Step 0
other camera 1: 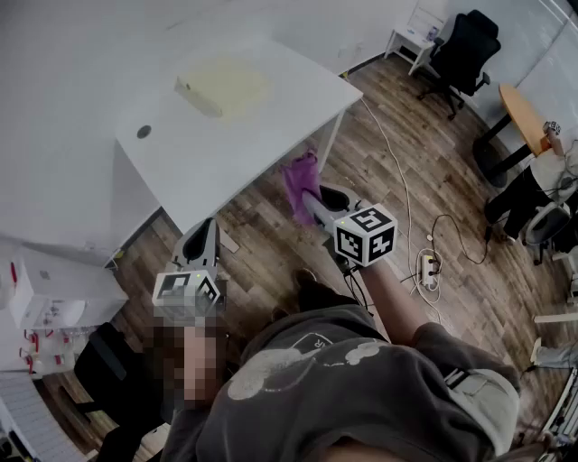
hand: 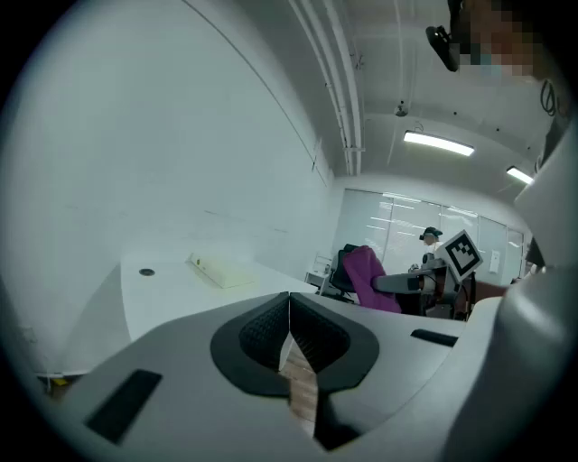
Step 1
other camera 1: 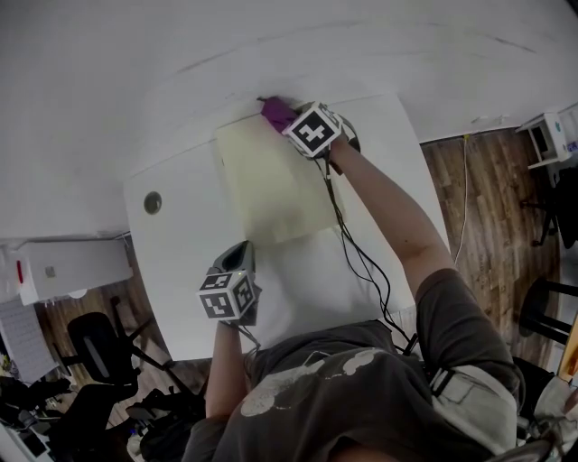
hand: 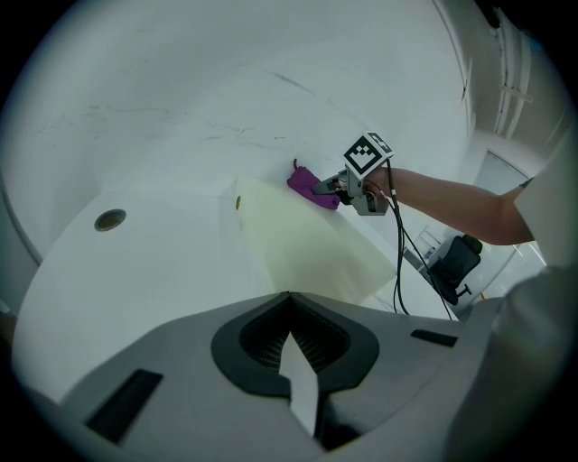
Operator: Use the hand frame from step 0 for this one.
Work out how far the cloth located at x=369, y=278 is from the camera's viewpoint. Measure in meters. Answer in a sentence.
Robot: It's 0.21 m away.
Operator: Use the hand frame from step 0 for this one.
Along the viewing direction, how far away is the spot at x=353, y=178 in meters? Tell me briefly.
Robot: Around 3.02 m.
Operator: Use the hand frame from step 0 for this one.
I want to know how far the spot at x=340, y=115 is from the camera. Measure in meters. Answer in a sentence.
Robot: I'd estimate 1.51 m.
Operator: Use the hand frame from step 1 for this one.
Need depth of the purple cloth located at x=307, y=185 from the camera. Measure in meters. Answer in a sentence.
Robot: That's 0.35 m.
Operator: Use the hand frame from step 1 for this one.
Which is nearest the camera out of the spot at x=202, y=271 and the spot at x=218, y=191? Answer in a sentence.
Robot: The spot at x=202, y=271 is nearer the lens.
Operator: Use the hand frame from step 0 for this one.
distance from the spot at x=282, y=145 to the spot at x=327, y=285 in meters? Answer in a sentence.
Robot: They're about 2.87 m apart.
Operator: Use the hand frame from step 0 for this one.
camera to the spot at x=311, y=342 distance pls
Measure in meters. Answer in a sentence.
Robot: It's roughly 0.08 m from the lens.
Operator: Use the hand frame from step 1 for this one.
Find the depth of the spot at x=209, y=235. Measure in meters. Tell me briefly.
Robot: Depth: 0.22 m.
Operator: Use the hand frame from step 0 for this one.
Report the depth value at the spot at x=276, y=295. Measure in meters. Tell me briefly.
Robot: Looks like 0.10 m.
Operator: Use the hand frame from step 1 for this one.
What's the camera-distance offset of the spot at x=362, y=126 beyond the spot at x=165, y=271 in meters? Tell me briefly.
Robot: Roughly 0.20 m farther from the camera.
